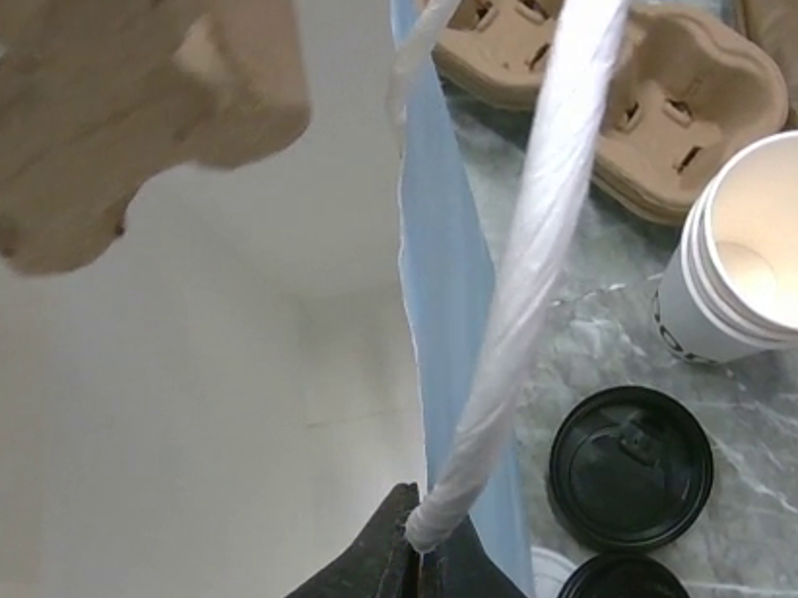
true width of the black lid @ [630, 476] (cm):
9.1
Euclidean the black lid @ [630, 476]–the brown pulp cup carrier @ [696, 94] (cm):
22.5
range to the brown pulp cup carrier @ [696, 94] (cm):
44.0
